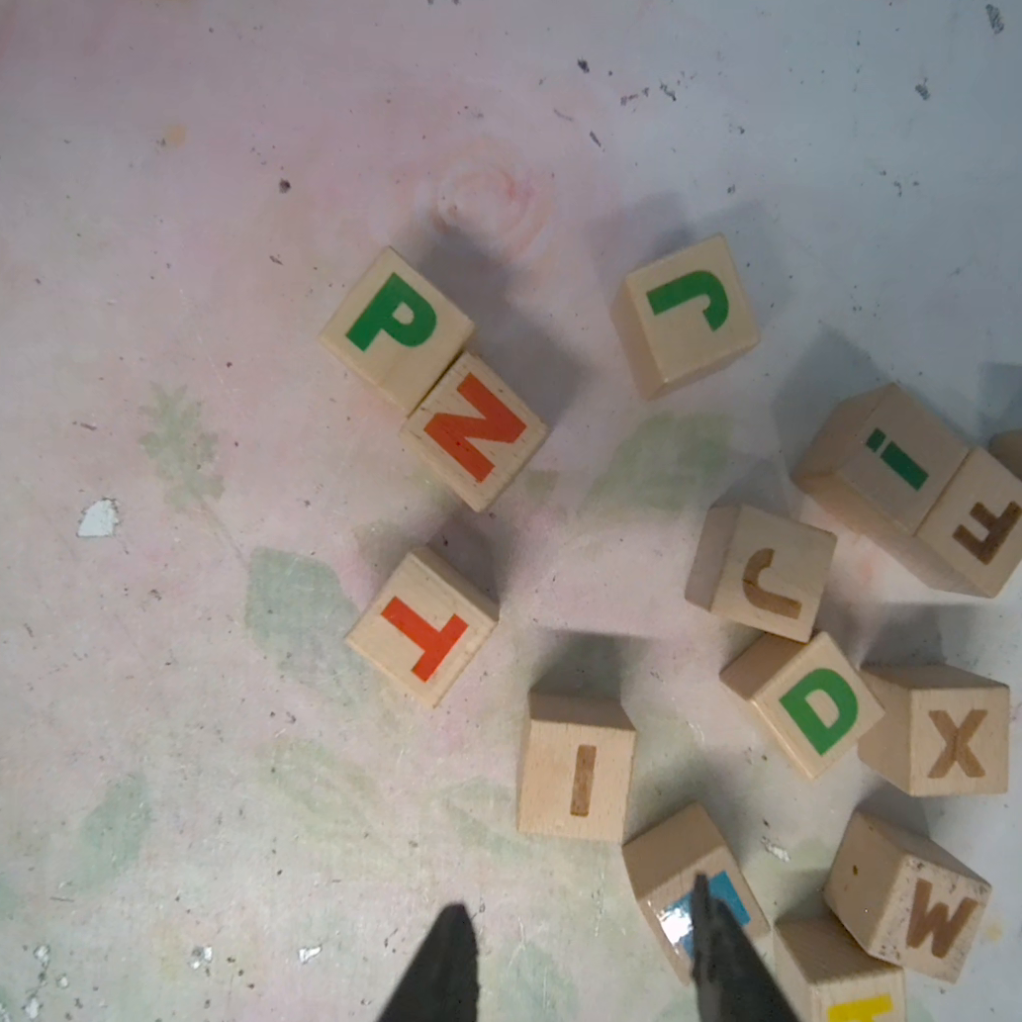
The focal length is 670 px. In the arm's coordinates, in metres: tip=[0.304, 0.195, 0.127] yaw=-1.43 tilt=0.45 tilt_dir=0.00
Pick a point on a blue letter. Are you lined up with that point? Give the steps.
Blue letter: at (668, 864)
Spot straight below the gripper: (547, 738)
Offset right in the image ≈ 0.035 m
Offset up in the image ≈ -0.037 m
Image right, in the arm's axes = (cos(yaw), sin(yaw)) = (cos(-1.43), sin(-1.43)) = (0.140, -0.990)
Image up, in the arm's axes = (-sin(yaw), cos(yaw)) = (0.990, 0.140)
Move = offset right × image right + offset up × image up = 0.035 × (0.140, -0.990) + (-0.037) × (0.990, 0.140) = (-0.032, -0.040) m
Goal = tip + move = (0.304, 0.195) + (-0.032, -0.040) = (0.272, 0.155) m
Length of the move = √((-0.032)² + (-0.040)²) = 0.051 m
Lined up (within 0.02 m)? 0.051 ≥ 0.02, so no
